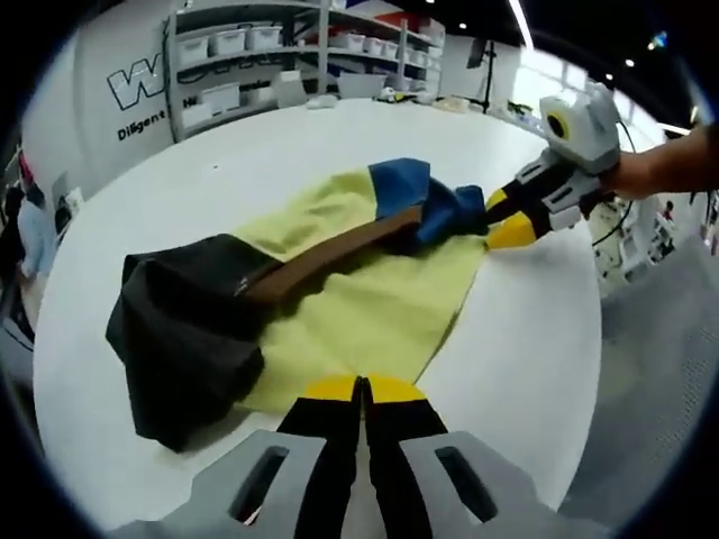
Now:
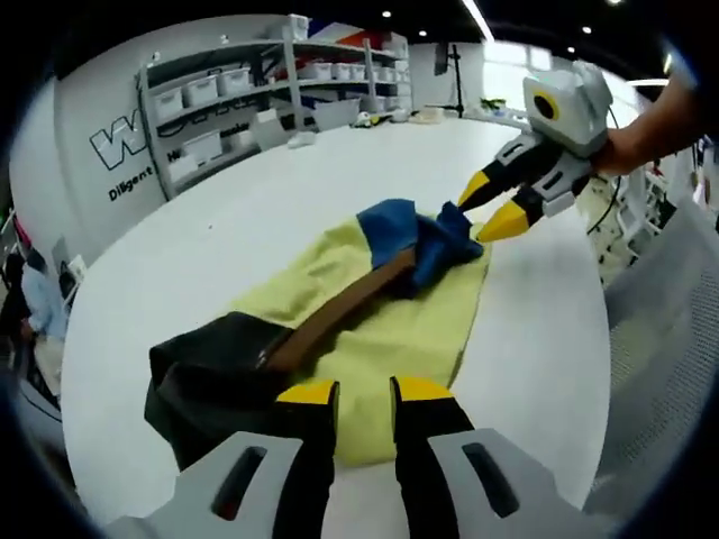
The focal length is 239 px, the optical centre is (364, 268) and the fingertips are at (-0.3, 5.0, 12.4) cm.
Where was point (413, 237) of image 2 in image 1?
[423, 195]
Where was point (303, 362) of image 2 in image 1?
[287, 297]
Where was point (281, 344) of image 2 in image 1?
[267, 274]
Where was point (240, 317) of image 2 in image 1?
[229, 239]
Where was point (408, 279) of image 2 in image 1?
[411, 234]
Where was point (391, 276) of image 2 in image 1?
[394, 229]
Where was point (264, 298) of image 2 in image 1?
[258, 226]
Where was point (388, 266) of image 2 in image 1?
[392, 219]
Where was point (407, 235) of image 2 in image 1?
[417, 192]
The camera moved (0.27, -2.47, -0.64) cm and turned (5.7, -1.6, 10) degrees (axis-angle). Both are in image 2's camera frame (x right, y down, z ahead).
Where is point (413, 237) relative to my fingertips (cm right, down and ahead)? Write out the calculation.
In image 1: (423, 195)
Lens distortion: too large to triangulate
Depth ≈ 20.7 cm
Right of the camera ≈ 4.4 cm
Down from the camera ≈ -2.7 cm
From the fingertips = (right, down, depth) − fingertips = (4.4, -2.7, 20.7) − (-0.3, 5.0, 12.4) = (4.7, -7.7, 8.3) cm
Between the fingers? no
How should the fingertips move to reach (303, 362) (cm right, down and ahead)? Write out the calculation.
In image 1: (287, 297)
Lens distortion: too large to triangulate
Depth ≈ 15.3 cm
Right of the camera ≈ -4.2 cm
Down from the camera ≈ 6.5 cm
From the fingertips = (right, down, depth) − fingertips = (-4.2, 6.5, 15.3) − (-0.3, 5.0, 12.4) = (-3.9, 1.5, 2.9) cm
Between the fingers? no
